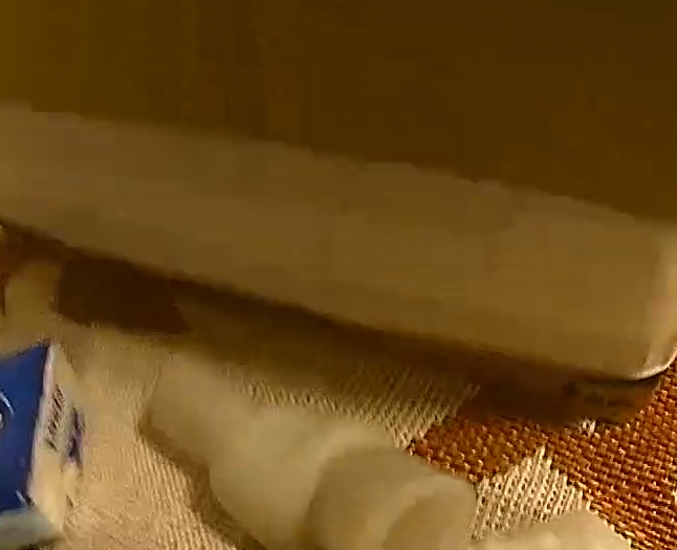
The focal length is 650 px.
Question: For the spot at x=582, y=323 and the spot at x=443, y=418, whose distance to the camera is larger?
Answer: spot at x=443, y=418

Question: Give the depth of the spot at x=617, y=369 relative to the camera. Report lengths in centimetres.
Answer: 11.9

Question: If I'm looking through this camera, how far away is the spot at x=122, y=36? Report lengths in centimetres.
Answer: 11.0

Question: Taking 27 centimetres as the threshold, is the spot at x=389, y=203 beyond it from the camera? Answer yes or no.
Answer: no

